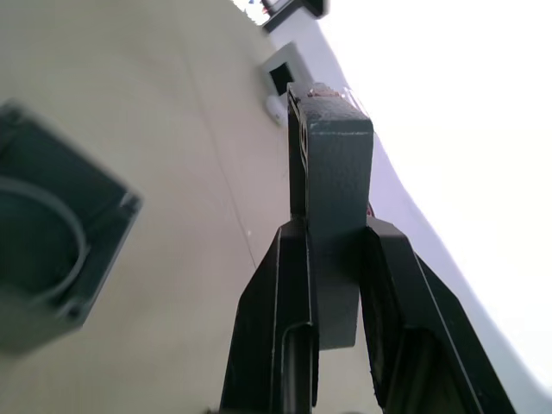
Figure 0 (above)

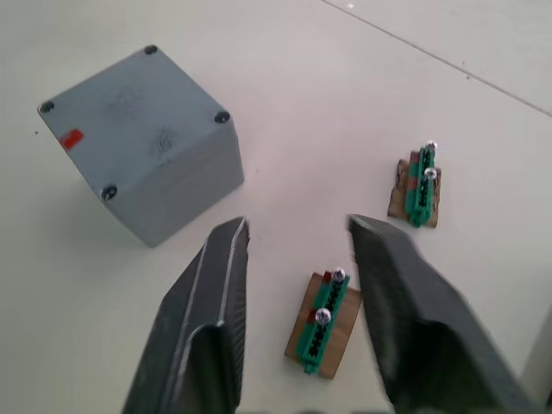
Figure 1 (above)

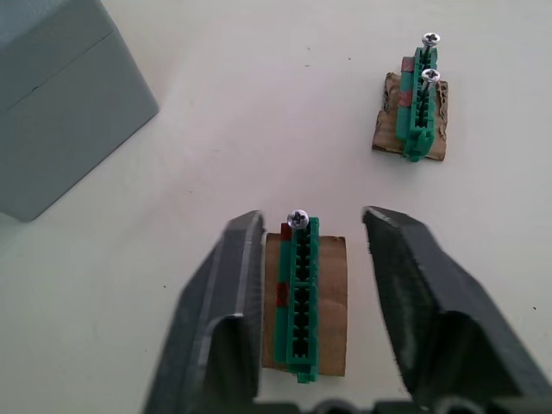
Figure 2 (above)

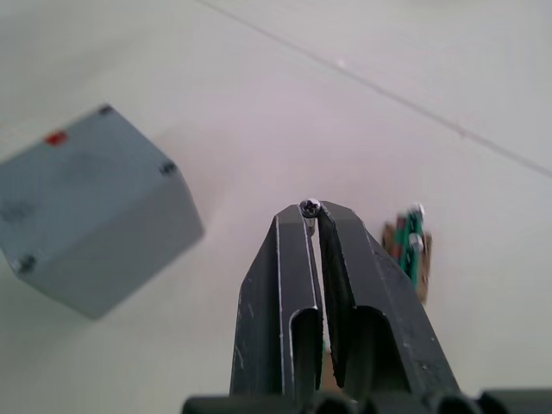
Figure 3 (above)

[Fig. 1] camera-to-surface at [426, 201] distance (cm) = 18.2
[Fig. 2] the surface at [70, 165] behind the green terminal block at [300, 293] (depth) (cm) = 2.9
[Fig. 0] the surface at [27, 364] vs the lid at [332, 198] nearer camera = lid at [332, 198]
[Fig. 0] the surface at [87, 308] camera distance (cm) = 13.8
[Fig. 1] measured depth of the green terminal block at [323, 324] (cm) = 15.7
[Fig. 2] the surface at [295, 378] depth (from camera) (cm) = 10.0
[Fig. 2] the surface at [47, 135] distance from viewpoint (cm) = 11.6
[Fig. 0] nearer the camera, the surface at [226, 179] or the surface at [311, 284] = surface at [311, 284]
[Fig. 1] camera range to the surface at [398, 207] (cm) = 19.2
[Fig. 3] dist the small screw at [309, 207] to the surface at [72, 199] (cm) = 11.0
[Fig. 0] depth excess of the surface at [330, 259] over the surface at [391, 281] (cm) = 2.1
